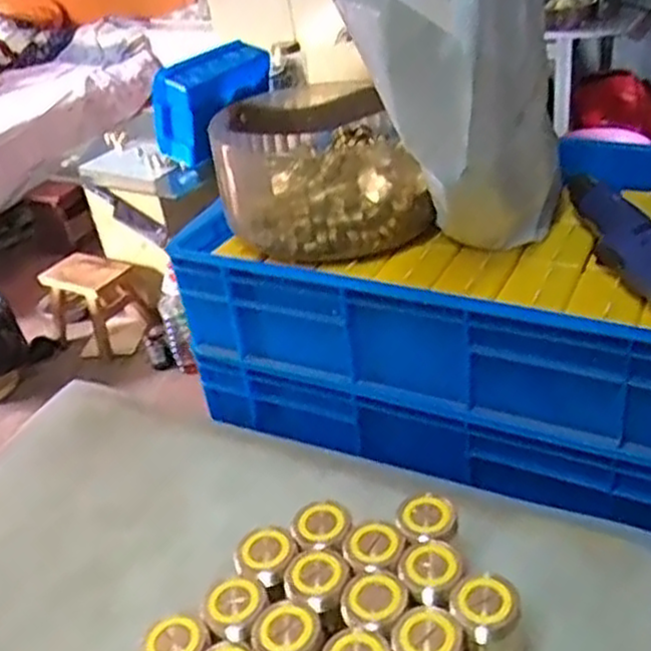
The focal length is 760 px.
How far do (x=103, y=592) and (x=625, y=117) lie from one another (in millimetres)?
2291

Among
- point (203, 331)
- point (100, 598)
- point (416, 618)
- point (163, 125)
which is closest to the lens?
point (416, 618)

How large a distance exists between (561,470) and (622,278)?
0.166m

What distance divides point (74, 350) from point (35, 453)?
1820 mm

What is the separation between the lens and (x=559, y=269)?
23.65 inches

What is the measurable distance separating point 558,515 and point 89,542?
1.243 ft

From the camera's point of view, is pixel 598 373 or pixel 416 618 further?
pixel 598 373

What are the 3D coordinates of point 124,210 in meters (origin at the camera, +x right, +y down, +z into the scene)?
(-0.610, -0.352, 2.329)

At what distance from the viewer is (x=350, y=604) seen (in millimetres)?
471

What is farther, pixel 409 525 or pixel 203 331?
pixel 203 331

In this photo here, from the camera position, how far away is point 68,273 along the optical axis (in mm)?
2319

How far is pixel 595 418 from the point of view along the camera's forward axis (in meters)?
0.572

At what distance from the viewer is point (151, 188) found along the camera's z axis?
2.099m

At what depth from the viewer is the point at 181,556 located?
0.611 meters

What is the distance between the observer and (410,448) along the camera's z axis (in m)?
0.695

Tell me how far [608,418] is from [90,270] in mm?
2015

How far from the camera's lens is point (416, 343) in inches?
24.23

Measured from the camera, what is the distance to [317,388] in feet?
2.304

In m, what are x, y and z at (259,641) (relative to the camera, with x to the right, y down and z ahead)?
(-0.039, 0.189, 0.461)

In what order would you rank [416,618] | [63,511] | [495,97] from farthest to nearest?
[63,511] → [495,97] → [416,618]

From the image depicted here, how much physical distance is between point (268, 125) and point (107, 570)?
0.435 meters

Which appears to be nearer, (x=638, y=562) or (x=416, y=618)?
(x=416, y=618)

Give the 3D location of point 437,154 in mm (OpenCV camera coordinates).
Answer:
(79, -119, 525)
